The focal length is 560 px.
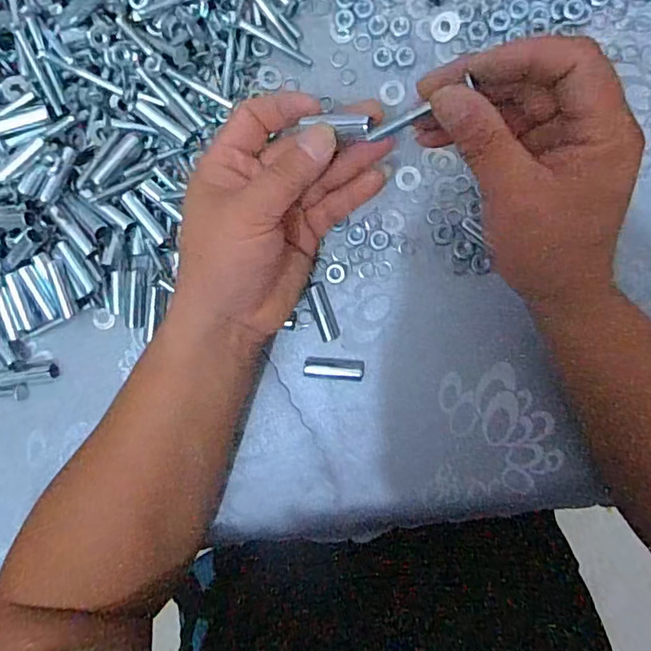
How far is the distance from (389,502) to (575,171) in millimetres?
238

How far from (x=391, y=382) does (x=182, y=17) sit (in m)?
0.268

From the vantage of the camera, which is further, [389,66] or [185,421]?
[389,66]

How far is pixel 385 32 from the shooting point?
0.366 metres

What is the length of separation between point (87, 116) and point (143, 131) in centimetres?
3.7

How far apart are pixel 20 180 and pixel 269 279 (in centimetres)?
18.8

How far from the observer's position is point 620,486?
1.145ft

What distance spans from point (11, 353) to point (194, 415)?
163 millimetres

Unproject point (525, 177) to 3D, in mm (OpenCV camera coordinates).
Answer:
(91, -67, 253)

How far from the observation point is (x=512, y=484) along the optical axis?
37.2 cm

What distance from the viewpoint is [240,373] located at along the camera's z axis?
0.321 m

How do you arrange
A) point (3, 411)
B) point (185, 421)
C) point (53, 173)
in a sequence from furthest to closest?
point (3, 411)
point (53, 173)
point (185, 421)

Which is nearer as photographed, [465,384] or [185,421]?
[185,421]

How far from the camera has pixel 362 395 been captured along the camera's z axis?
37.4 centimetres

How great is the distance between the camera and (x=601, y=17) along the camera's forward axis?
356 mm

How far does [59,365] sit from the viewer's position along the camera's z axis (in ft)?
1.279

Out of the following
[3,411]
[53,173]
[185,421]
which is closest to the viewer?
[185,421]

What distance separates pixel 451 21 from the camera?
1.187 feet

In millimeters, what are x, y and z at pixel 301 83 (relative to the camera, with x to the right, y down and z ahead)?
(-16, -162, 373)

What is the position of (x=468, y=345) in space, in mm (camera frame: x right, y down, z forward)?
(95, 14, 370)

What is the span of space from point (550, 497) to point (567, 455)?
1.21 inches

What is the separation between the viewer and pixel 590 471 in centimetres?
35.7

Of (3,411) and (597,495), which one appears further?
(3,411)
